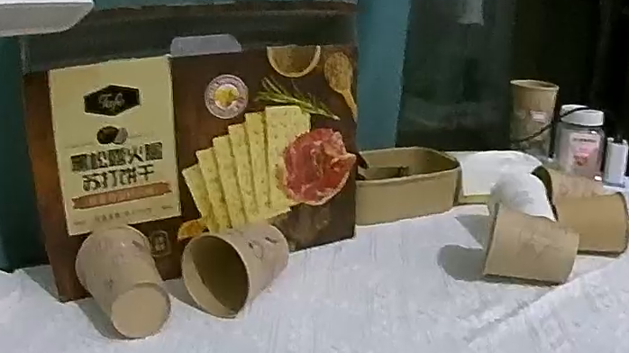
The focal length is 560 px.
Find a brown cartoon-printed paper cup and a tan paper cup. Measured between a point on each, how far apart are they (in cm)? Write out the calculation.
Brown cartoon-printed paper cup: pixel (524, 246), depth ≈ 51.7 cm
Tan paper cup: pixel (223, 266), depth ≈ 49.4 cm
Gap across the image ≈ 28.0 cm
Depth gap = 51.7 − 49.4 = 2.3 cm
Total distance = √(gap across the image² + depth gap²) = √(28.0² + 2.3²) = 28.1 cm
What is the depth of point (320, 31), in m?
0.529
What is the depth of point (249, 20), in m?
0.482
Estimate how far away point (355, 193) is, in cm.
61.9
